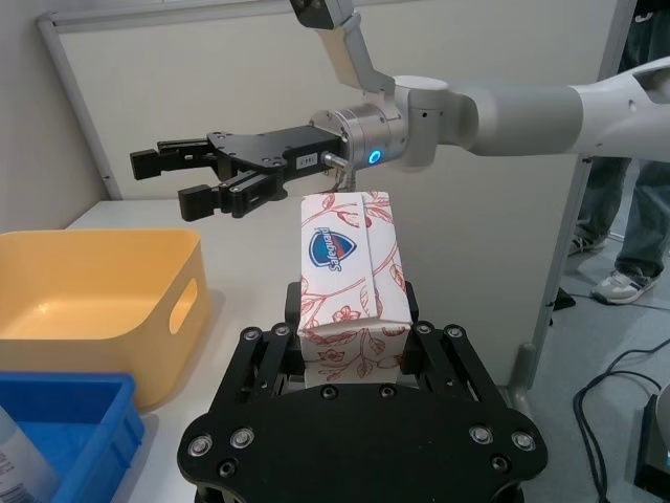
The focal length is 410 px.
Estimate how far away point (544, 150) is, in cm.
41.7
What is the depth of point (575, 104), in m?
0.393
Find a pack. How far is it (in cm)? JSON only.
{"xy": [352, 267], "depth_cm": 15.7}
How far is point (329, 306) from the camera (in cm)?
15.2
